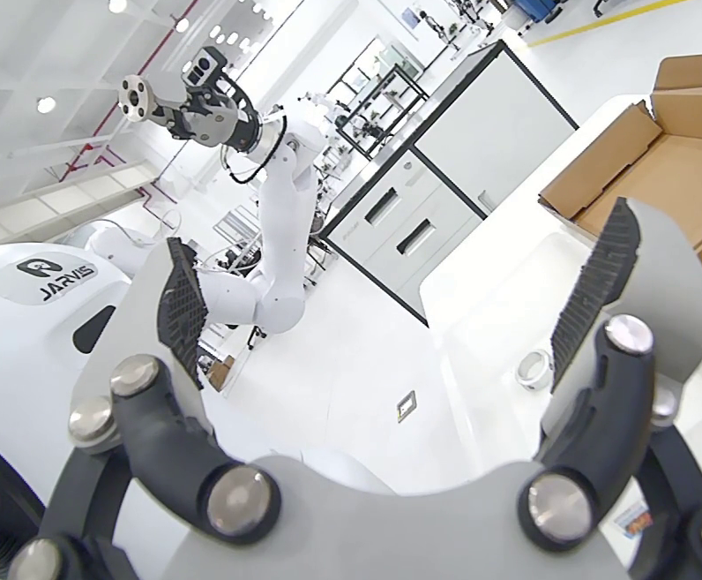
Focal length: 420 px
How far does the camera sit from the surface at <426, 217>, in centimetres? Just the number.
115.0

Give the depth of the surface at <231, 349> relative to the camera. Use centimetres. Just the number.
511.4

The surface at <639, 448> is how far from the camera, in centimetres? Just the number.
6.2

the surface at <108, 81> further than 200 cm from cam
Yes

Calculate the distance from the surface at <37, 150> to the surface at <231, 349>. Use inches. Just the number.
126.7

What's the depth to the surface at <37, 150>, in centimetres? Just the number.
507.8

